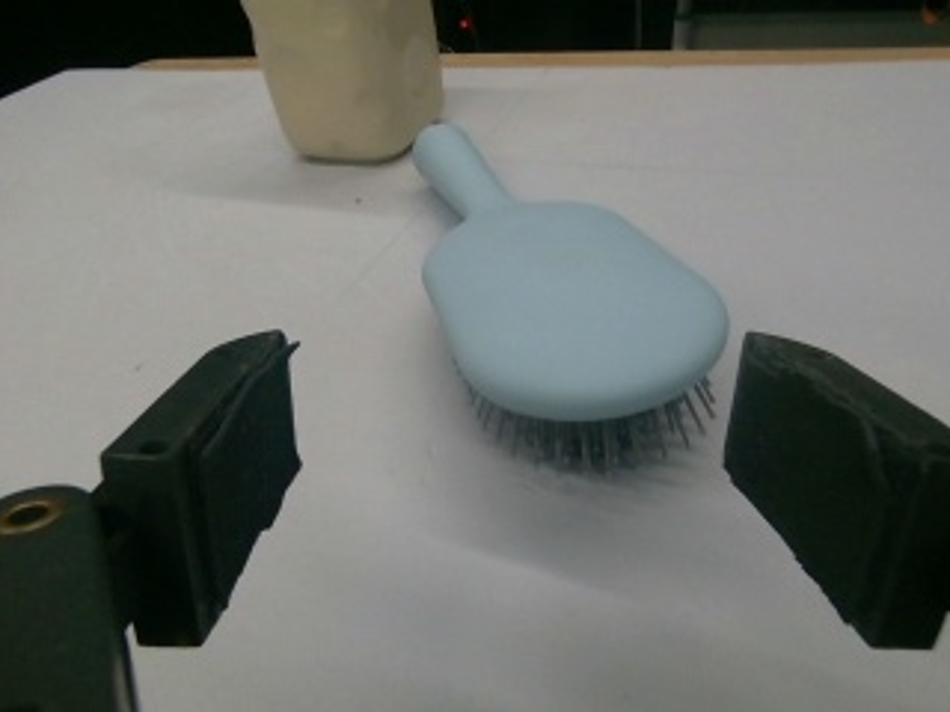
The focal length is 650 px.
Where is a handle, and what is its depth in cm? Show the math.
Location: (449, 161)
Opposite edges: (437, 189), (479, 156)
Span in the image = sqrt((479 - 437)**2 + (189 - 156)**2) = 53 px
True span ~ 2.3 cm
Distance = focal length * true span / span in the image = 650 * 2.3 / 53 = 28.2 cm
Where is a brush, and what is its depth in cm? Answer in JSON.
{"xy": [583, 321], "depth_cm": 16.8}
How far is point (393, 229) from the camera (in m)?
0.302
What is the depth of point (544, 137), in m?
0.358
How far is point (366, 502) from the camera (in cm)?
18.3
